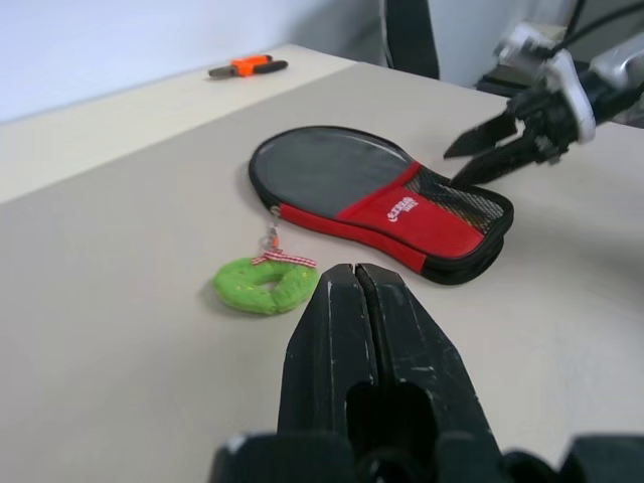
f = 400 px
- Need to know the nearer one: the surface at (x=290, y=87) or the surface at (x=470, y=305).
- The surface at (x=470, y=305).
- Need to know the nearer one: the surface at (x=576, y=380) or the surface at (x=539, y=76).
- The surface at (x=576, y=380).
- Need to know the nearer one: the surface at (x=262, y=323) or the surface at (x=335, y=238).
- The surface at (x=262, y=323).
- Need to know the nearer one: the surface at (x=230, y=327) or the red panel at pixel (x=403, y=210).
- The surface at (x=230, y=327).
- How far are the red panel at pixel (x=403, y=210) and the surface at (x=539, y=76) from each other? A rough figure will do.
- Approximately 16 cm.
- how far away is the surface at (x=470, y=305) from the surface at (x=230, y=327)
A rough figure will do.
- Approximately 18 cm.
